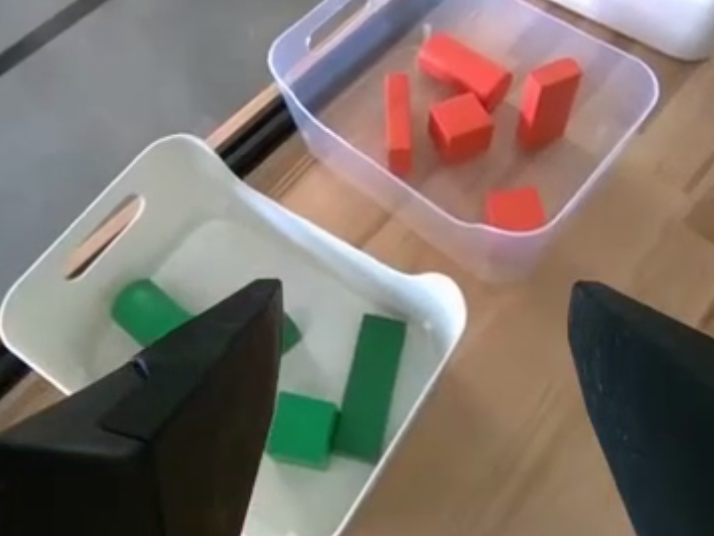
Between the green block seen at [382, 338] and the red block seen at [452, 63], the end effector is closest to the green block.
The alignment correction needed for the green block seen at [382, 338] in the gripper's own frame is 0.4 inches to the left and 5.4 inches down.
